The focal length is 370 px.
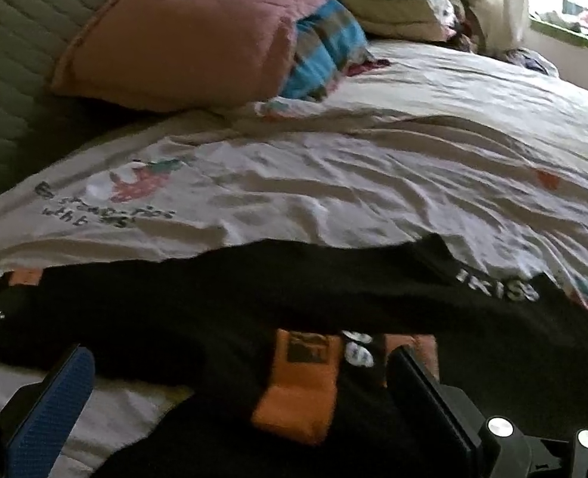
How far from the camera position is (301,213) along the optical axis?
0.403 metres

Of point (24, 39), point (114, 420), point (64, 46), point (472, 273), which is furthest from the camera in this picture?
point (64, 46)

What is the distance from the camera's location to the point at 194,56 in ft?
1.822

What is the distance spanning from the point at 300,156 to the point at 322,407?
0.371 m

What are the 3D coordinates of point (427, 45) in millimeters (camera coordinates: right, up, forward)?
(610, 838, 1369)

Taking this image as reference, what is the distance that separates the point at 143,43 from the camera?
1.812 feet

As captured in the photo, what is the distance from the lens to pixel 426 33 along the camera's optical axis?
140.2 cm

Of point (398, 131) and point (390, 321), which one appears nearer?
point (390, 321)

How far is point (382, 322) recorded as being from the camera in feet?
0.929

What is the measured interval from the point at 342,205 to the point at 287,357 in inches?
8.46

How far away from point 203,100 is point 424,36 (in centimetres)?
130.7

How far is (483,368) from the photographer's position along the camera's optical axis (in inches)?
9.47

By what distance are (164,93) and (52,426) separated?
0.622 meters

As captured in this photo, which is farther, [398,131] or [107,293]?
[398,131]

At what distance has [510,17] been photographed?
167.7 centimetres

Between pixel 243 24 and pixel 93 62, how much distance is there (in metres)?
0.294

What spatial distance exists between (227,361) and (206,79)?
0.494 m

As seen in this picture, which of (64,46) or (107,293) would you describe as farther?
(64,46)

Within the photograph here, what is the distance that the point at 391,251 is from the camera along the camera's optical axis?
1.111ft

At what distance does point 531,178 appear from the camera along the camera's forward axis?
0.455 metres

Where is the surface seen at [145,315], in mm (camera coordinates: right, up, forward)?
(-123, -65, 283)

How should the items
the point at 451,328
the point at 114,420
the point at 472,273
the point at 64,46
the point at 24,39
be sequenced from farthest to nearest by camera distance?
the point at 64,46 → the point at 24,39 → the point at 472,273 → the point at 451,328 → the point at 114,420

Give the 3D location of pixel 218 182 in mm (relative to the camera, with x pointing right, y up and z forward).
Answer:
(-97, 73, 464)
